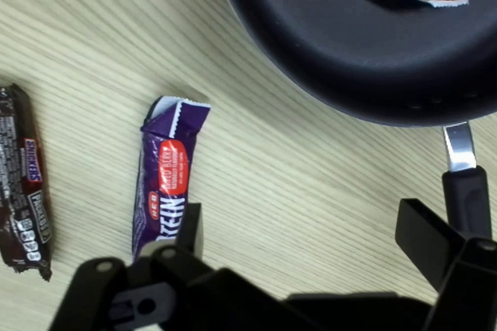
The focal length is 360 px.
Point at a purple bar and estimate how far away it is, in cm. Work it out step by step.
Pixel: (164, 164)
Endpoints: (138, 173), (188, 185)
Span in the image = √((188 - 138)² + (185 - 173)²) = 51 px
True span ≈ 3.4 cm
Distance = focal length × true span / span in the image = 360 × 3.4 / 51 = 24.0 cm
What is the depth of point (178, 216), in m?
0.247
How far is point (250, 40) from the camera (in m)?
0.247
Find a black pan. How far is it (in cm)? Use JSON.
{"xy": [358, 94], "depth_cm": 23.6}
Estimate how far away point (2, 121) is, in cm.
21.6
